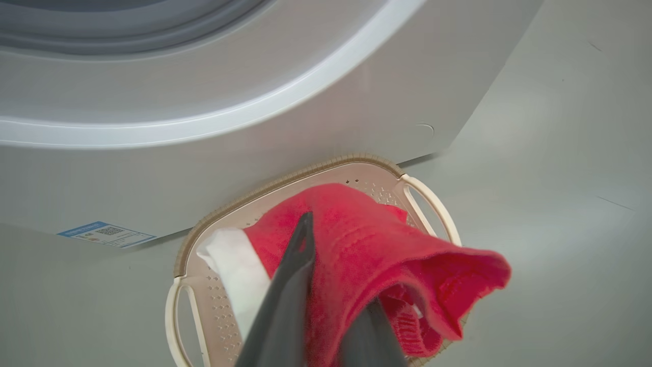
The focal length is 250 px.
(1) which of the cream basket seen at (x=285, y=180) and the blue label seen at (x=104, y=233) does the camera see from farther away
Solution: The blue label.
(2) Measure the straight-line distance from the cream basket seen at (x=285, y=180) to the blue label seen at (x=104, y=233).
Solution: 27.3 centimeters.
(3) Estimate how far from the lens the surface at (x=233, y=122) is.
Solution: 21.2 centimeters.
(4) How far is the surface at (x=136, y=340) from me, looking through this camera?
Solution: 33.4 centimeters.
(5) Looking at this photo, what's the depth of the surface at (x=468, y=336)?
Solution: 35.2 centimeters.
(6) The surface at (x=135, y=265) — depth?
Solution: 36.7 centimeters.
